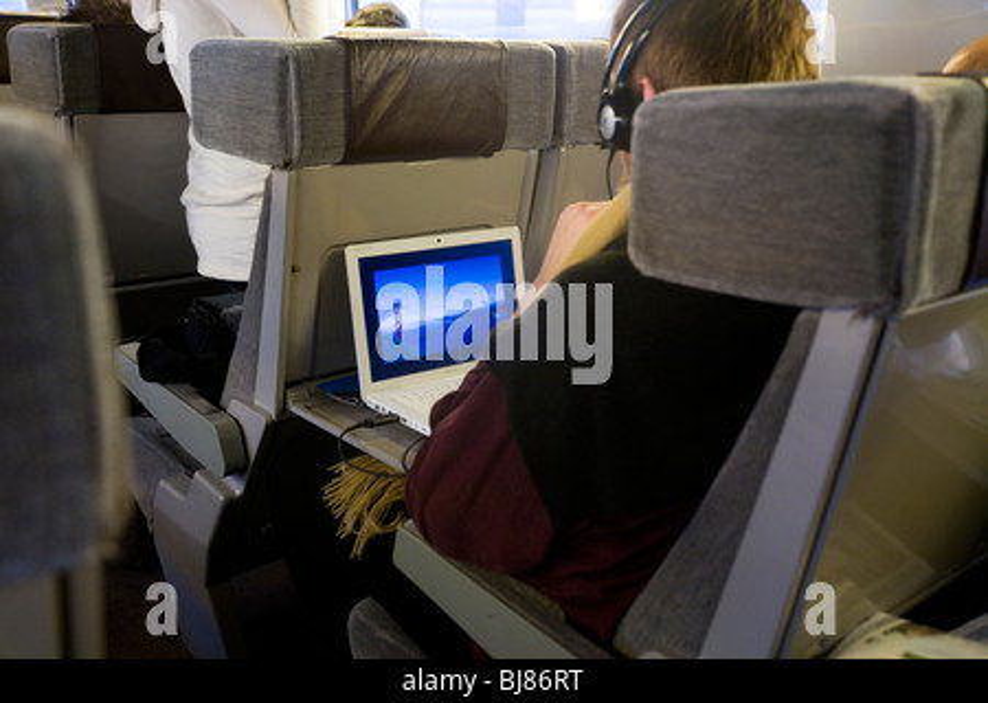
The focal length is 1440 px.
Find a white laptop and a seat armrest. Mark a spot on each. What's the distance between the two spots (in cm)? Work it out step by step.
White laptop: at (427, 313), depth: about 226.9 cm
Seat armrest: at (492, 605), depth: about 179.6 cm
Gap across the image: about 39.1 cm
Depth gap = 226.9 - 179.6 = 47.3 cm
Straight-line distance = sqrt(gap across the image^2 + depth gap^2) = sqrt(39.1^2 + 47.3^2) = 61.4 cm
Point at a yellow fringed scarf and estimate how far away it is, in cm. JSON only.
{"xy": [365, 499], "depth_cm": 217.1}
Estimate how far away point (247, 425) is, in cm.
228.2
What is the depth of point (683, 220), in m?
1.516
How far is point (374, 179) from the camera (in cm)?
220.7
